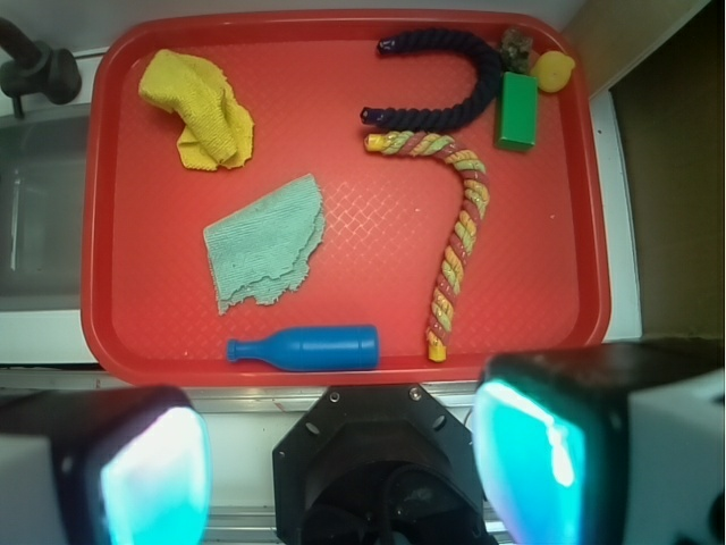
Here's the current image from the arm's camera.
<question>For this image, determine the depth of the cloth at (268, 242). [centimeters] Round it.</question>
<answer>That's 29 cm.</answer>
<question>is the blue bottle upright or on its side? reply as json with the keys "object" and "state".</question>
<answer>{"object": "blue bottle", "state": "on its side"}</answer>
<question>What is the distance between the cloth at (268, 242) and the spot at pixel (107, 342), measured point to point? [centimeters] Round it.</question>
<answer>It's about 14 cm.</answer>
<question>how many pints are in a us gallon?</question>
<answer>there are 8 pints in a us gallon.</answer>
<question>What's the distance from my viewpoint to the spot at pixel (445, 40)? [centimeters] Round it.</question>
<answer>The depth is 31 cm.</answer>
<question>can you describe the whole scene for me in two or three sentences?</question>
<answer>a red tray holds a yellow cloth, a pale green cloth, a blue bottle, a dark twisted rope-like piece and a multicoloured one. a green block, a small yellow object and a little brownish clump sit together in the top right corner. there's a grey basin with a dark tap on the left, and gripper parts glowing blue-green at the bottom.</answer>
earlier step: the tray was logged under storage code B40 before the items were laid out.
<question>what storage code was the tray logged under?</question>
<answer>storage code B40</answer>
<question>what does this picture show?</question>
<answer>a red tray seen from above with a couple of cloths, two rope-like pieces, a blue bottle, a green block and a few small items on it, with gripper parts at the bottom edge.</answer>
